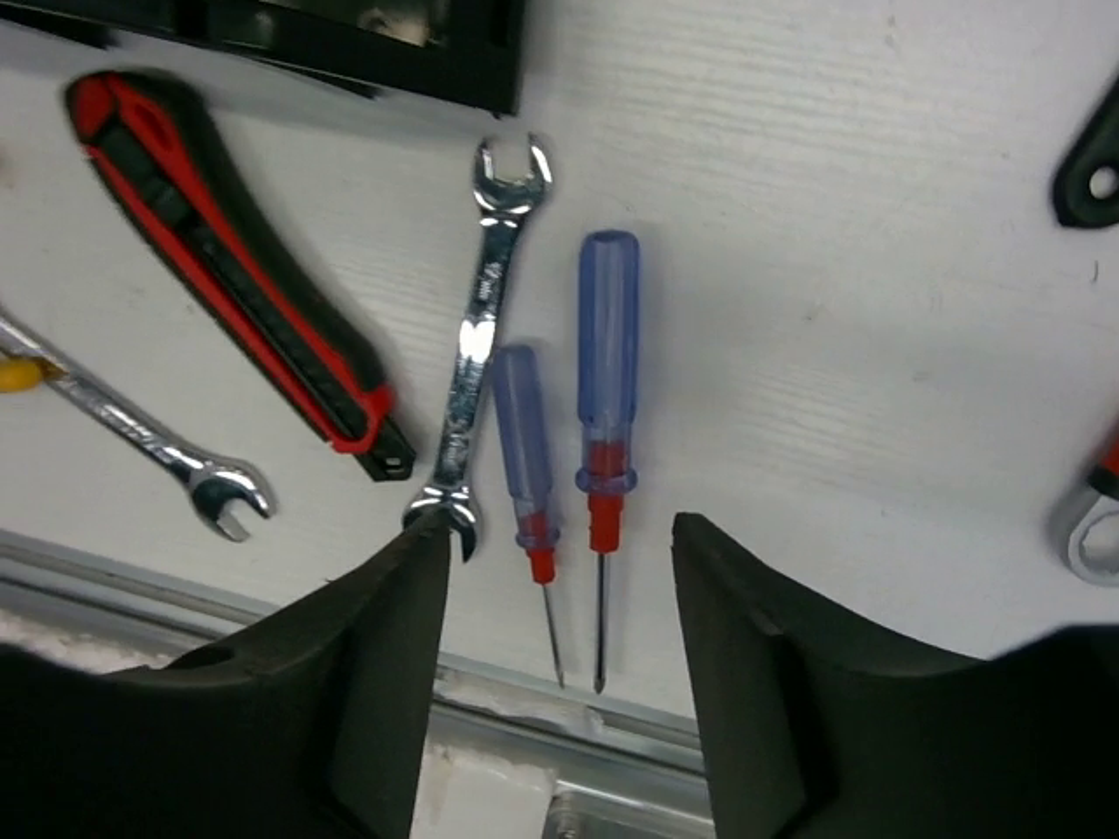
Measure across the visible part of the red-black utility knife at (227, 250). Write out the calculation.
Physical size ≈ 15.0 cm
Opposite edges: (104, 72), (386, 479)
Size in pixels = √((386 − 104)² + (479 − 72)²) = 495 px
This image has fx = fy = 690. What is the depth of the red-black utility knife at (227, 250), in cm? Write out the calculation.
Depth = focal length × physical size ÷ size in pixels = 690 × 15.0 ÷ 495 = 20.9 cm
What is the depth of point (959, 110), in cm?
18.6
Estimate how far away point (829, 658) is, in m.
0.071
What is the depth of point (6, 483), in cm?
27.7
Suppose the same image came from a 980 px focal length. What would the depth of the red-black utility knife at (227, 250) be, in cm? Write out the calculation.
Depth = focal length × physical size ÷ size in pixels = 980 × 15.0 ÷ 495 = 29.7 cm
